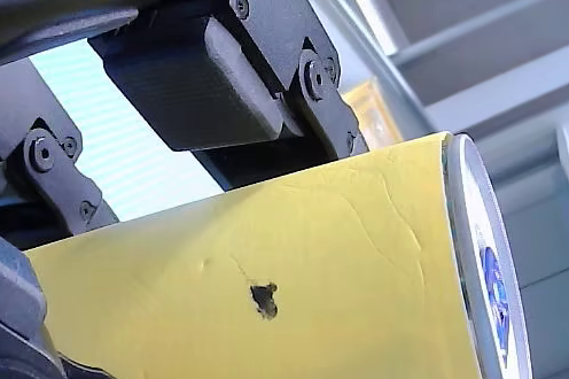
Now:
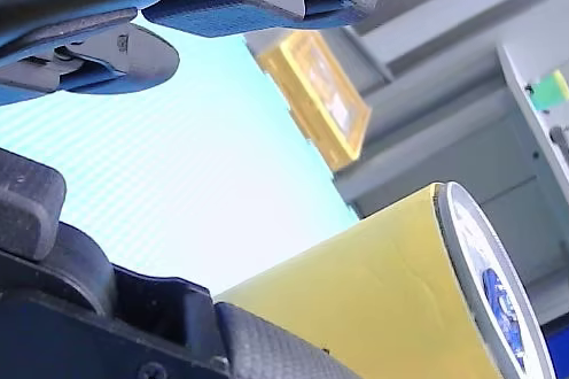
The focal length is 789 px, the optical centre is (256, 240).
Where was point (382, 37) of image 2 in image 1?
[444, 111]
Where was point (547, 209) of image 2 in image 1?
out of view
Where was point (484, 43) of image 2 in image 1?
[544, 123]
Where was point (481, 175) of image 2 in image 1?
[527, 257]
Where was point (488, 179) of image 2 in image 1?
[534, 262]
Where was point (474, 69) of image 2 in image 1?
[531, 148]
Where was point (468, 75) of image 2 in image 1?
[525, 154]
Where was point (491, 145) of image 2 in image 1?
[541, 227]
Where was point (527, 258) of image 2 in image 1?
[563, 345]
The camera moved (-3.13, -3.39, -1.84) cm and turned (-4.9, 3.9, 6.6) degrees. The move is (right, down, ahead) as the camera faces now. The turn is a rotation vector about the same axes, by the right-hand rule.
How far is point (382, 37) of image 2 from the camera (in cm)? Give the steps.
Same point in image 1: (444, 111)
Lens distortion: too large to triangulate
Depth ≈ 268.8 cm
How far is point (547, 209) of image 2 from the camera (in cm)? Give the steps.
Same point in image 1: out of view, so can't triangulate
Depth ≈ 245.9 cm
